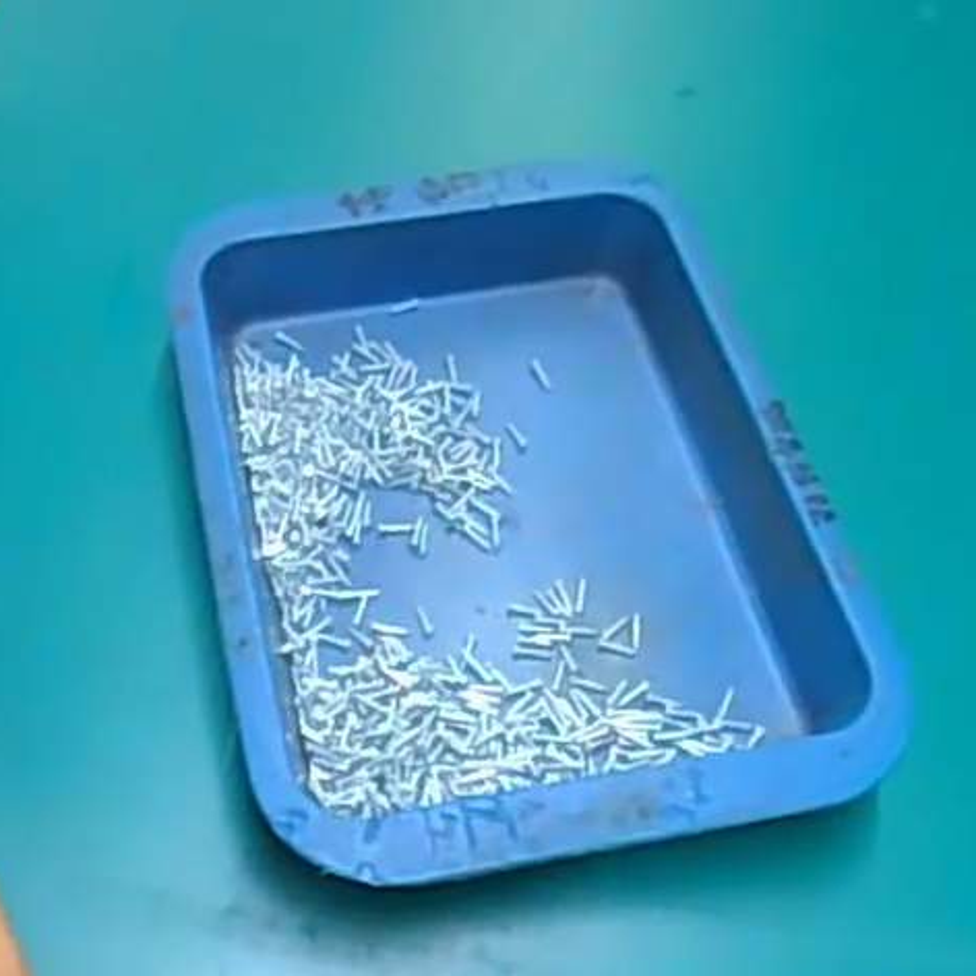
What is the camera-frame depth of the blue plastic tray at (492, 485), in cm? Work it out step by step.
Opposite edges: (460, 170), (584, 855)
Actual size across the view ≈ 14.2 cm
Size in the image = √((584 - 460)² + (855 - 170)²) = 696 px
Focal length ≈ 1400 px
Depth = focal length × actual size / size in the image = 1400 × 14.2 / 696 = 28.6 cm
